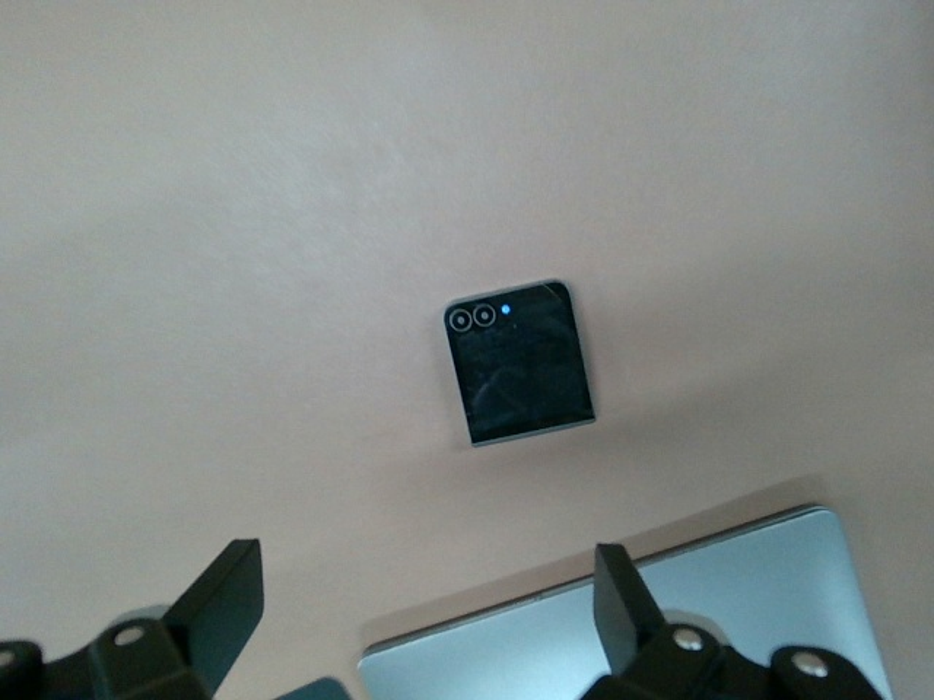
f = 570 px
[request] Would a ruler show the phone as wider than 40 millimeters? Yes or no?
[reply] yes
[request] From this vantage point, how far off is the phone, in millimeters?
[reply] 314
